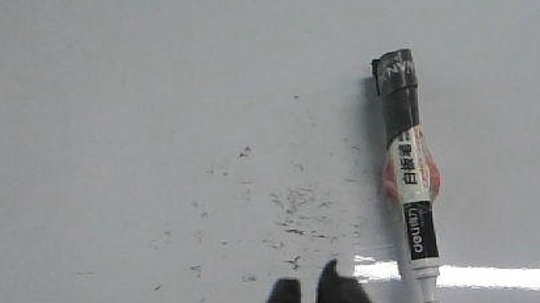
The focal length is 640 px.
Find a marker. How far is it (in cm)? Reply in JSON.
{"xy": [411, 173], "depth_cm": 31.7}
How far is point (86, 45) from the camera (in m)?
0.355
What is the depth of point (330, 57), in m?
0.357
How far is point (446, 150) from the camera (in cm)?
34.8
